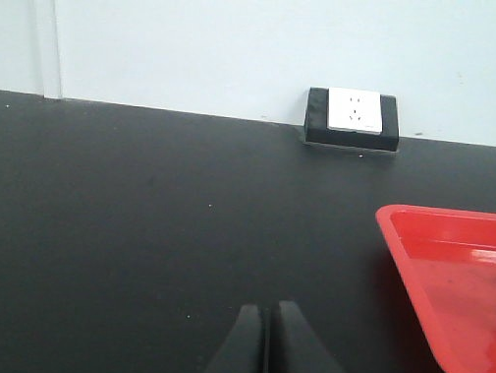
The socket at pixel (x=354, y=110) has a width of 3.4 in.
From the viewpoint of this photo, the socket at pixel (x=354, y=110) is 30.7 in away.
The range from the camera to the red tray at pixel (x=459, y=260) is 18.9 in.
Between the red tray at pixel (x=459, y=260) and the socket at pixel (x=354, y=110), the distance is 14.6 in.
